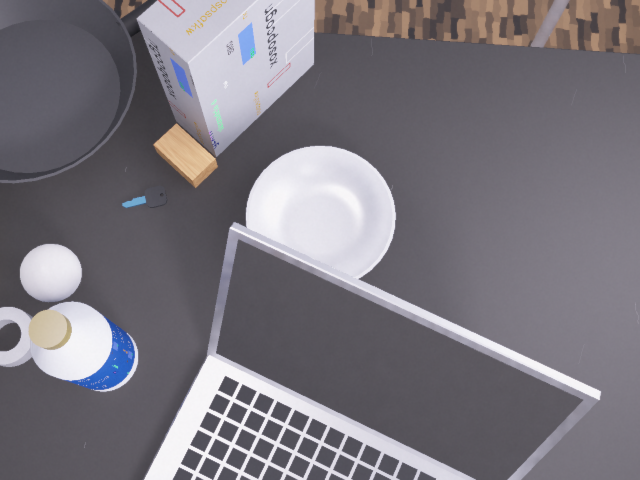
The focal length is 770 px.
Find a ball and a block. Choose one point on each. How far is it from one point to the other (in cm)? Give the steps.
Ball: pixel (50, 273), depth ≈ 73.2 cm
Block: pixel (185, 155), depth ≈ 80.4 cm
Offset across the image ≈ 16.8 cm
Depth offset = 80.4 − 73.2 = 7.2 cm
Straight-line distance = √(offset across the image² + depth offset²) = √(16.8² + 7.2²) = 18.3 cm
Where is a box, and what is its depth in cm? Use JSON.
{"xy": [227, 59], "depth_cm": 68.4}
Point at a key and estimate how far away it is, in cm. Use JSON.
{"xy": [149, 198], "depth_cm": 81.0}
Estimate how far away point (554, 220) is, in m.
0.813
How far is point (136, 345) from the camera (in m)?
0.770
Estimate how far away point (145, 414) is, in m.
0.751
